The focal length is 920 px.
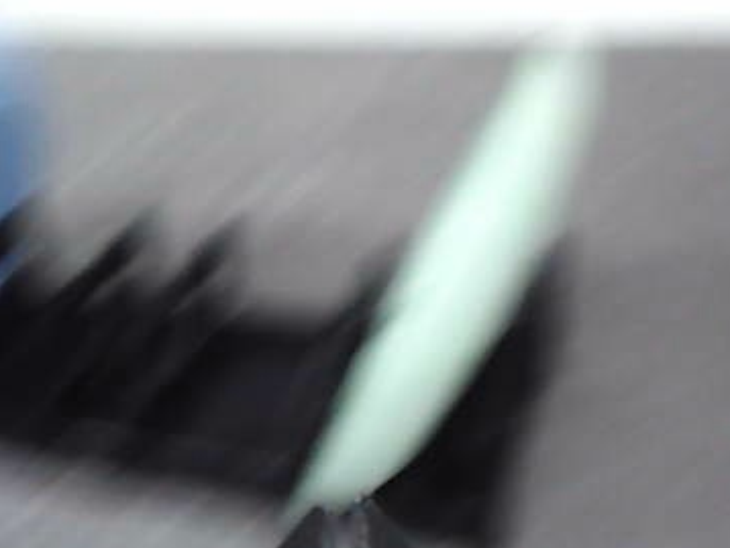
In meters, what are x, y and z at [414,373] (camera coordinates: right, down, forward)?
(0.016, 0.032, 0.297)

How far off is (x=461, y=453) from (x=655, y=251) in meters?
0.216

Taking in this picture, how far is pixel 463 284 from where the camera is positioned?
289 millimetres

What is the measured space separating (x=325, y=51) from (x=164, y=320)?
40.9 cm

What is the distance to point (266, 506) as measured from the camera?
0.424 metres

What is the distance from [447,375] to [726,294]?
10.02 inches

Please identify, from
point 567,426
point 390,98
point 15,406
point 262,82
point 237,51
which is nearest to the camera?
point 567,426

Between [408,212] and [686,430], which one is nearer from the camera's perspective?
[686,430]

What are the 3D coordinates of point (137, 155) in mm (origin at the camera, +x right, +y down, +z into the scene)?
(-170, -89, 692)

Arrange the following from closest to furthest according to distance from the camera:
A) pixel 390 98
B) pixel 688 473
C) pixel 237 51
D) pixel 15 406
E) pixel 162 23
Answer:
pixel 688 473
pixel 15 406
pixel 390 98
pixel 237 51
pixel 162 23

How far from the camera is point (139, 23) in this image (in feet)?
2.876

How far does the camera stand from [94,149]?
707 mm

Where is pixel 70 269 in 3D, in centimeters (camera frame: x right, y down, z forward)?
(-19.0, -0.3, 59.1)

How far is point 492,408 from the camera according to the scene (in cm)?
36.3

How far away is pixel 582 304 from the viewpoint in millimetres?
505

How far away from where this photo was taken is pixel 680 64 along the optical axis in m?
0.680

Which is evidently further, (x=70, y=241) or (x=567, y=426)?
(x=70, y=241)

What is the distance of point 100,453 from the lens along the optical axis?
44.6cm

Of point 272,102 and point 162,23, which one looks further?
point 162,23

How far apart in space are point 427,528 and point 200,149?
38.8cm

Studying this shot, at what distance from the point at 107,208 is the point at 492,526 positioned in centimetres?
37.6

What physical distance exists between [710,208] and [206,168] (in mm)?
340

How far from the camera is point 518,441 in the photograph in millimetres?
433
